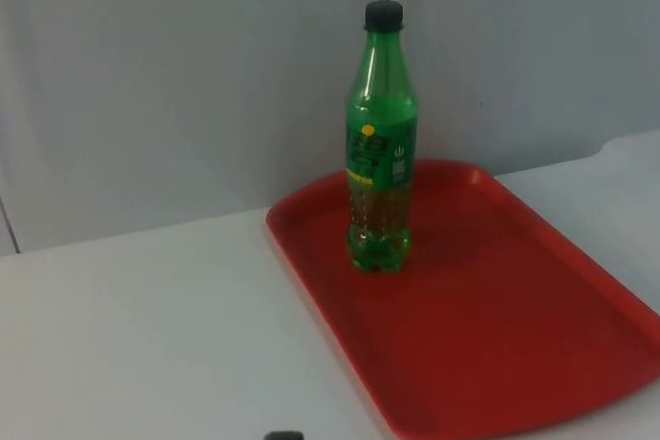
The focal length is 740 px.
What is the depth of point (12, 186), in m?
0.674
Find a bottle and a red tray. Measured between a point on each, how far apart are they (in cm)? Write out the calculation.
Bottle: pixel (381, 100), depth ~ 57.8 cm
Red tray: pixel (501, 332), depth ~ 61.5 cm
Difference in the image plane ~ 21.1 cm
Depth difference = 61.5 - 57.8 = 3.7 cm
Straight-line distance = sqrt(difference in the image plane**2 + depth difference**2) = sqrt(21.1**2 + 3.7**2) = 21.4 cm
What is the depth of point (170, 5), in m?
0.615
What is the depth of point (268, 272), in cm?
69.2
